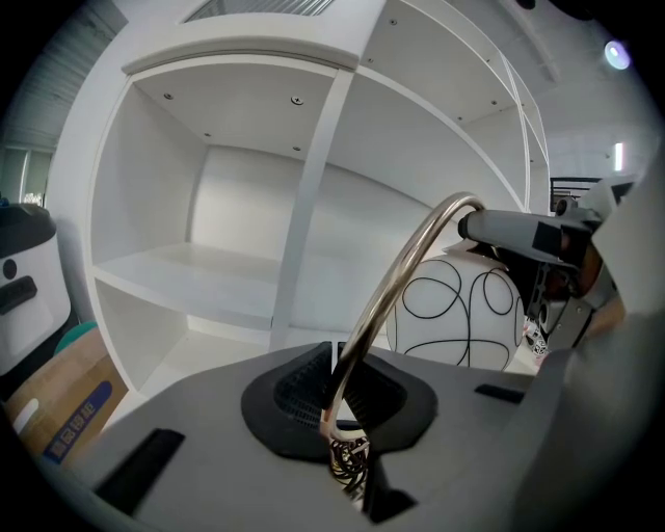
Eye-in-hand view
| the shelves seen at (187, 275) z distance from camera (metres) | 0.15 |
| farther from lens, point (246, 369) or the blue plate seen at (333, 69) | Not in view |
